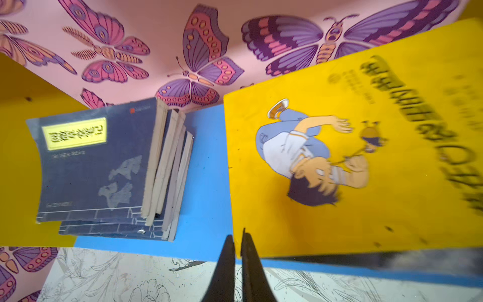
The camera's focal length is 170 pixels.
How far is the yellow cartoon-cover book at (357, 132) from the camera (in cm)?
12.8
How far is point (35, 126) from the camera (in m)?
0.227
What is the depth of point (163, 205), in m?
0.190
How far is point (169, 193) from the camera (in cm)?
19.7
